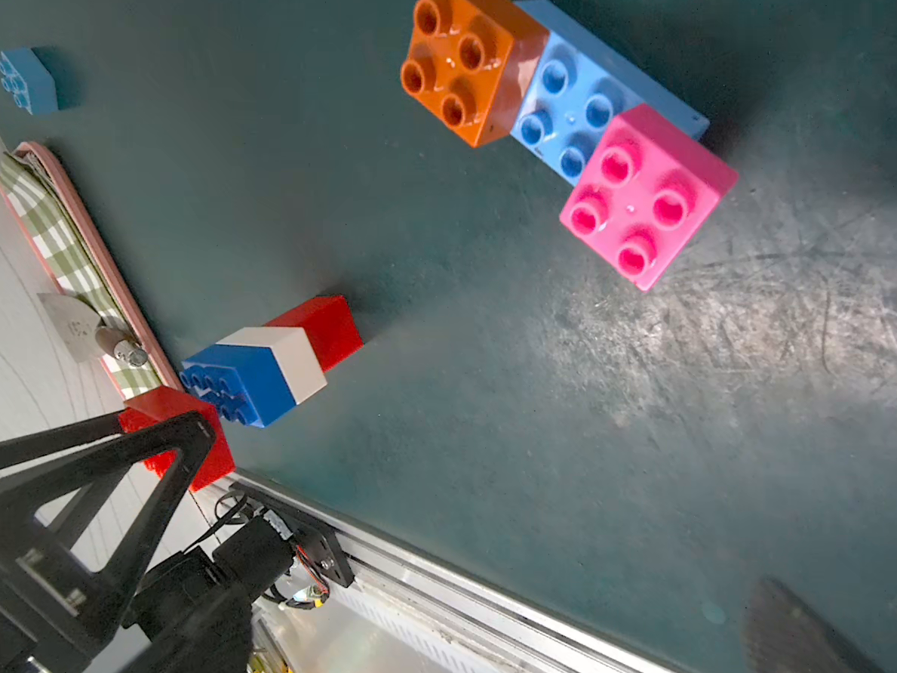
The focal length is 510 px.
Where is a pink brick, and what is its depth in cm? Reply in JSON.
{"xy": [648, 196], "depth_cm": 12.8}
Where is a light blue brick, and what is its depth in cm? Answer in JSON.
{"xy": [581, 94], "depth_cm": 14.7}
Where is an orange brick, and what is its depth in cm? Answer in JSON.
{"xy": [460, 54], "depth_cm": 13.7}
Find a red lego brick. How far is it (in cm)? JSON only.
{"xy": [211, 459], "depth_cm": 23.9}
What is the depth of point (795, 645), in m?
0.086
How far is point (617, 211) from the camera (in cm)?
13.5
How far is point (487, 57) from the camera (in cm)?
13.4
